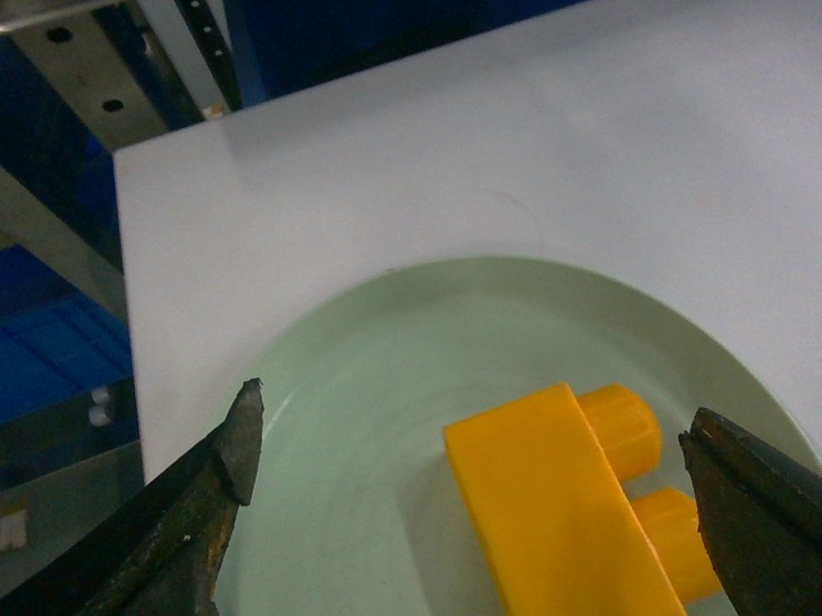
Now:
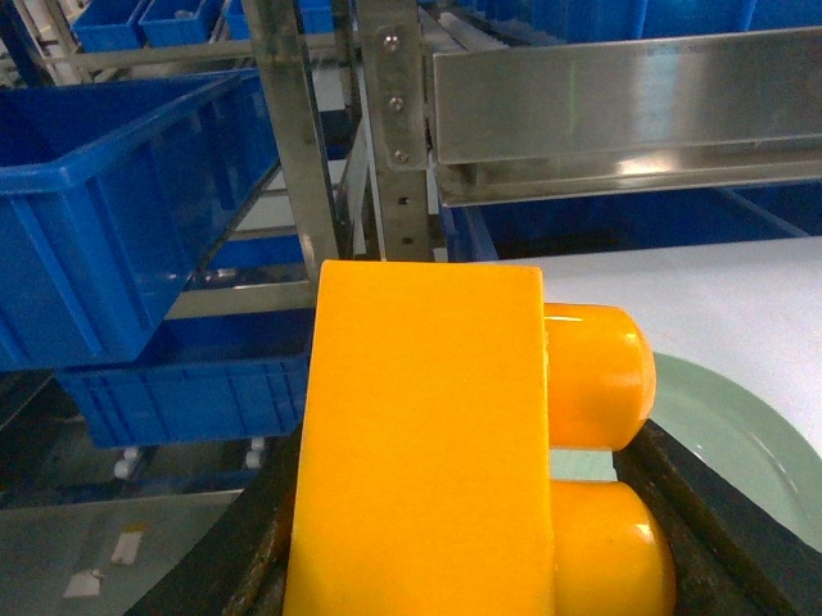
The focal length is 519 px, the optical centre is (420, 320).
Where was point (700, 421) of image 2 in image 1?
[567, 363]
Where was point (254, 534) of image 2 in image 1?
on the gripper
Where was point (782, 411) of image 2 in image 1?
[699, 304]
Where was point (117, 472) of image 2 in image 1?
out of view
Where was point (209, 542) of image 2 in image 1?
on the gripper
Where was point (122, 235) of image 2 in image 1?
out of view
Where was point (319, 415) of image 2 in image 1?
moved
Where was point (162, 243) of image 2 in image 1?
out of view
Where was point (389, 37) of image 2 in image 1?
out of view
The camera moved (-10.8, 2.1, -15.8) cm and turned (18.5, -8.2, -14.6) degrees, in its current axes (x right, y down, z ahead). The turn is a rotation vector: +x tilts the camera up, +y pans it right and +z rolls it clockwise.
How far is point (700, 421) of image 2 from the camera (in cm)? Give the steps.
Match in image 1: (567, 363)
Lens distortion: small
With the camera's turn undone = (567, 363) rotated by (-18.5, 8.2, 14.6) degrees = (629, 603)
Shift in y = 603 − 421 = 182 px
Pixels from centre = 603 − 320 = 283 px
Depth = (focal length × move down − pixels from centre × move ahead) ÷ shift = (519 × 2.1 − 283 × (-15.8)) ÷ 182 = (1089.9 − (-4471.4)) ÷ 182 = 5561.3 ÷ 182 = 30.6 cm
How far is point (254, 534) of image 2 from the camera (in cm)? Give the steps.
Match in image 1: it moves with the camera, so can't triangulate
Estimated depth ≈ 6.6 cm
